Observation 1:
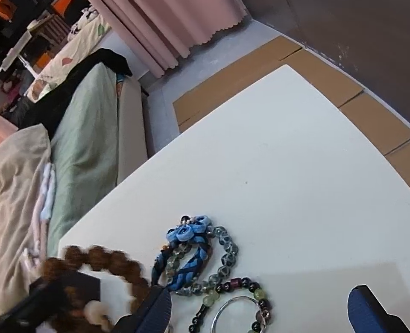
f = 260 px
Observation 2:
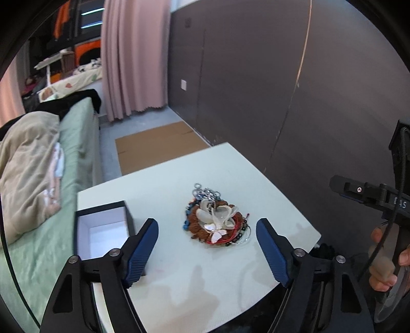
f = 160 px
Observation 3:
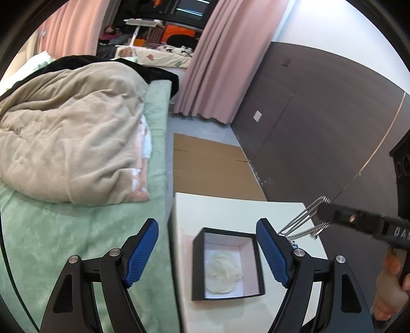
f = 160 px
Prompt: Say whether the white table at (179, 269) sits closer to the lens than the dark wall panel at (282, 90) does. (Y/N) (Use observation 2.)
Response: Y

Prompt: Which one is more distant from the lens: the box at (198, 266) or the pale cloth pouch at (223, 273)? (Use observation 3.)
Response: I'd go with the pale cloth pouch.

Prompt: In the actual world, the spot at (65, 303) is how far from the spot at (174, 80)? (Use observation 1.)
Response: I get 158.7 centimeters.

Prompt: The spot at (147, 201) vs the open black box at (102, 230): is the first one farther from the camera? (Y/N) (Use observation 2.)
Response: Y

